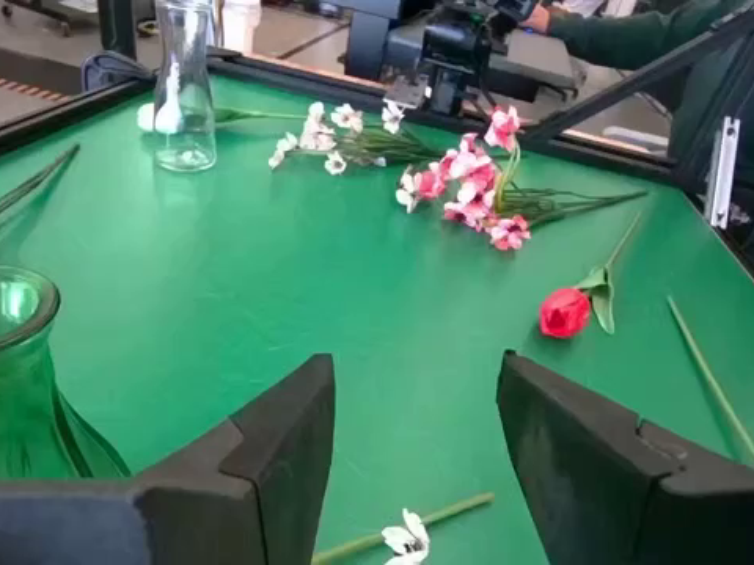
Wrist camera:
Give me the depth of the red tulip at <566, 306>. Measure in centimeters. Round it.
Around 35 centimeters.

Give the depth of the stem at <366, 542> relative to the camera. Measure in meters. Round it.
Around 0.23 meters.

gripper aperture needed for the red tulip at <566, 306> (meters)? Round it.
Around 0.03 meters.

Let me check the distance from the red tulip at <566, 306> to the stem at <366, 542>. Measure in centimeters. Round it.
Around 21 centimeters.

